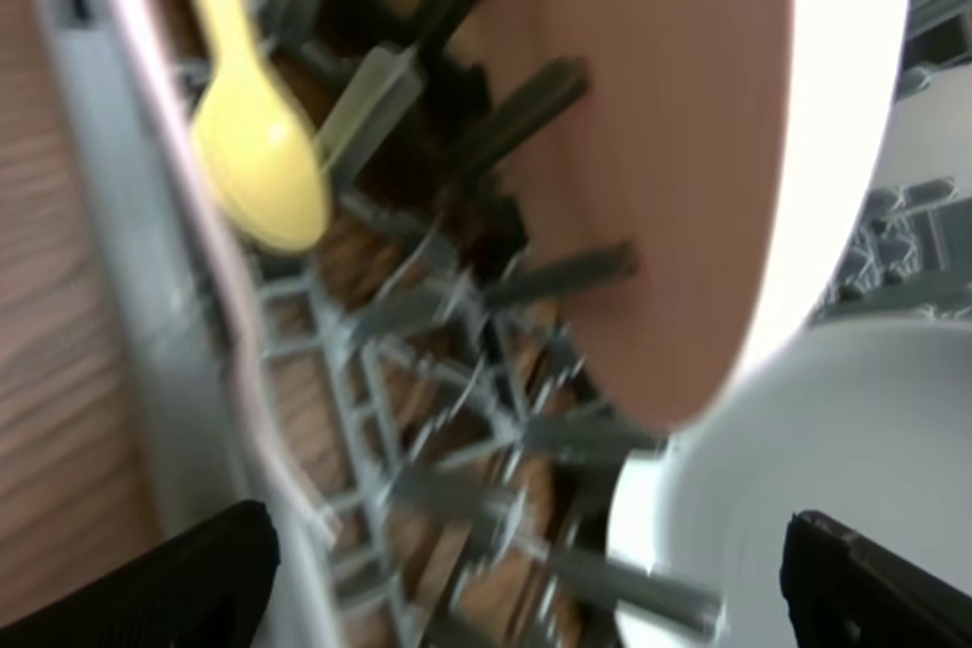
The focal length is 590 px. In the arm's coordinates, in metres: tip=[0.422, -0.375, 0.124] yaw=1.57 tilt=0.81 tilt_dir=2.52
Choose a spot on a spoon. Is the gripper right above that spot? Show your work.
Spoon: pixel (251, 123)
Going straight down, the gripper lands at: (342, 477)
Gap right in the picture: about -0.041 m
Gap up in the picture: about 0.098 m
Picture right, in the arm's axes = (cos(yaw), sin(yaw)) = (cos(1.57), sin(1.57)) = (0.001, 1.000)
Picture up, in the arm's axes = (-sin(yaw), cos(yaw)) = (-1.000, 0.001)
Move = gap right * picture right + gap up * picture up = -0.041 * (0.001, 1.000) + 0.098 * (-1.000, 0.001) = (-0.098, -0.041) m
Target = tip + move = (0.422, -0.375) + (-0.098, -0.041) = (0.324, -0.416) m
Length of the move = sqrt((-0.098)^2 + (-0.041)^2) = 0.106 m
Lined up (within 0.02 m)? 0.106 >= 0.02, so no
